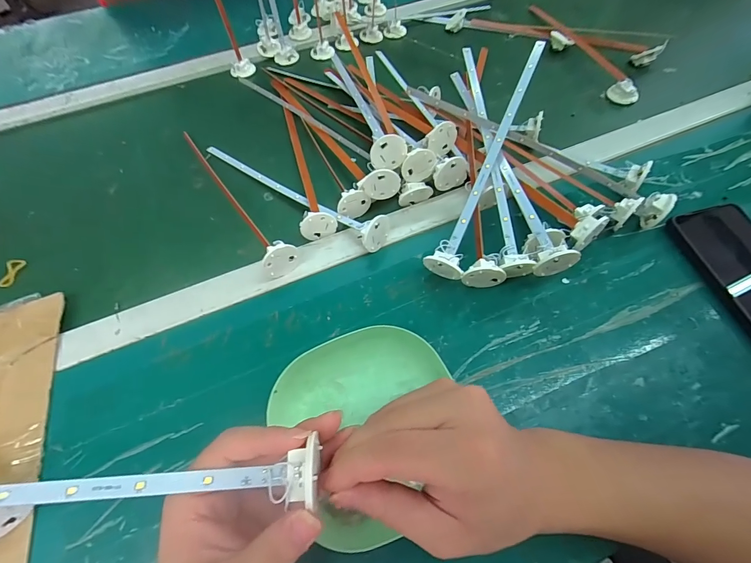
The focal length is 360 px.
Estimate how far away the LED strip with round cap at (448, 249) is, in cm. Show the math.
Edge pixels: (543, 43), (427, 269)
Real size ~ 26.4 cm
Size in the image = sqrt((543 - 427)**2 + (269 - 43)**2) = 254 px
Distance = focal length * real size / size in the image = 360 * 26.4 / 254 = 37.4 cm
